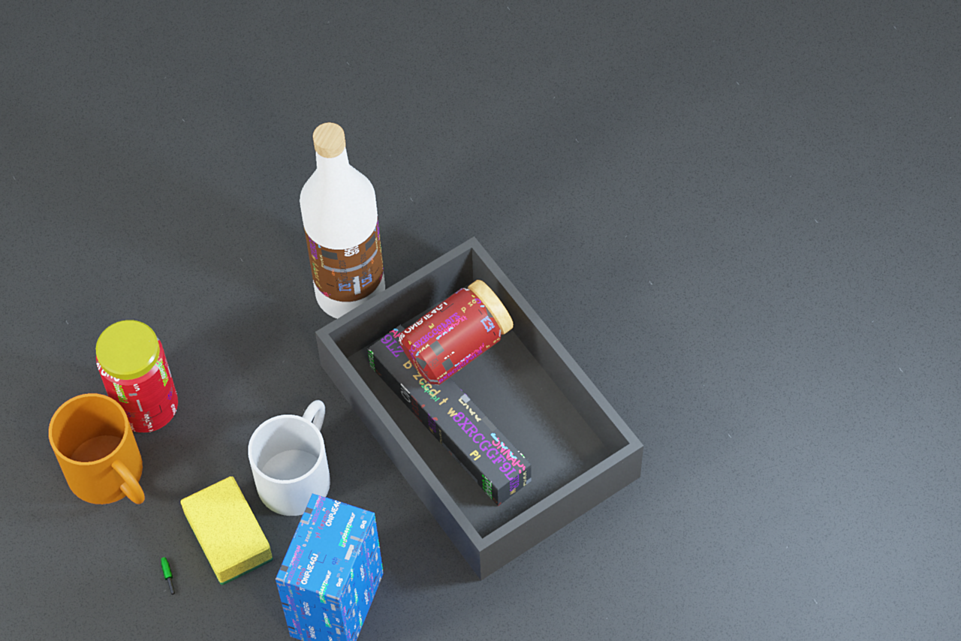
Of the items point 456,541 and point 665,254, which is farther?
point 665,254

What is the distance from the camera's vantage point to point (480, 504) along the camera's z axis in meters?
2.290

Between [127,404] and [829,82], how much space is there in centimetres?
87.6

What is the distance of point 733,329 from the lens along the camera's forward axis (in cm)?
238.6

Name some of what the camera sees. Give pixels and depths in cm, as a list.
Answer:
- sponge (227, 531): 224.5 cm

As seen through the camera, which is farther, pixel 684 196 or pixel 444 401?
pixel 684 196

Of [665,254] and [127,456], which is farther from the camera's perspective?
[665,254]

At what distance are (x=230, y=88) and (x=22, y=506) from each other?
1.813 ft

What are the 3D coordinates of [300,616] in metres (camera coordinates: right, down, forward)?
(-0.174, 0.287, 2.163)

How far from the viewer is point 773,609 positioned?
2232mm

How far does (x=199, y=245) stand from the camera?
244.9 centimetres

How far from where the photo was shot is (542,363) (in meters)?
2.357

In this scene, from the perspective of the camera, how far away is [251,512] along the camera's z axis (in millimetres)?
2257

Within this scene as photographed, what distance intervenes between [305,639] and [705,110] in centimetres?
76.4

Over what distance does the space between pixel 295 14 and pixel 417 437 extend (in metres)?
0.570

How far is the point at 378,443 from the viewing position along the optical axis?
232.9 centimetres

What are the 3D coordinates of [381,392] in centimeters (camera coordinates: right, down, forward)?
(-10.5, 7.6, 235.4)

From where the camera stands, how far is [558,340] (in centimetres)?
238.4
